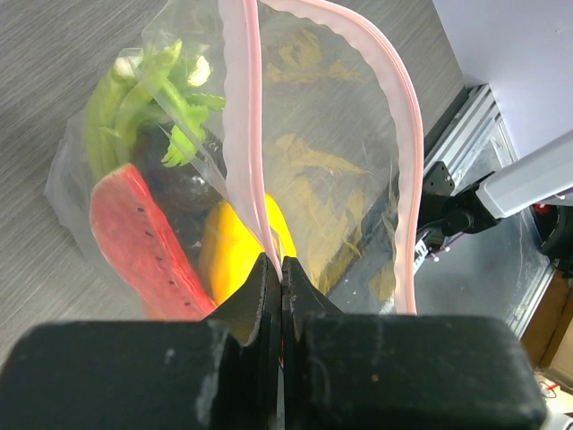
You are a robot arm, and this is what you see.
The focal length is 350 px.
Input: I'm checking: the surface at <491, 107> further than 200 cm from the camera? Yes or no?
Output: no
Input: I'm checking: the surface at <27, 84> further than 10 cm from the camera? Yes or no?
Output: yes
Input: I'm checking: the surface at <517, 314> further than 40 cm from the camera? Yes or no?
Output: yes
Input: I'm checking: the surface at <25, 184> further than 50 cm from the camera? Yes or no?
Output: no
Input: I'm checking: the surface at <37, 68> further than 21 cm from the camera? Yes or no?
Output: yes
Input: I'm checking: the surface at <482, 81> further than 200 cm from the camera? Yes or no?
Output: no
